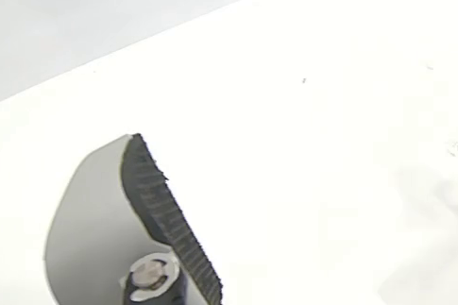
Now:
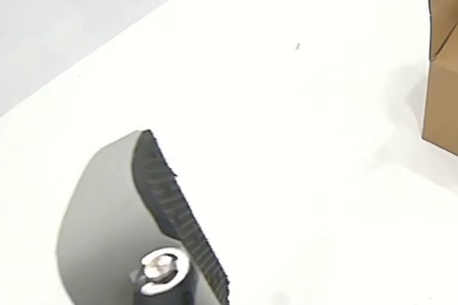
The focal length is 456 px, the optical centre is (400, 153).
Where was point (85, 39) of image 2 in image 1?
[54, 51]
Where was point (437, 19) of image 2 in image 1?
moved
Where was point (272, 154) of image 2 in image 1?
[278, 175]
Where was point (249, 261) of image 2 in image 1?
[252, 266]
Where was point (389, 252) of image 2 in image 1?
[380, 274]
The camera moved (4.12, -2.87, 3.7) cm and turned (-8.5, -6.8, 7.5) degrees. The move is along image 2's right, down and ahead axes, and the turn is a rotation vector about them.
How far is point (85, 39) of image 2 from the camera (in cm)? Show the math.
In image 1: (54, 51)
Lens distortion: too large to triangulate
Depth ≈ 140.7 cm
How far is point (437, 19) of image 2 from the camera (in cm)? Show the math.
In image 1: it moved, so can't triangulate
Depth ≈ 29.6 cm
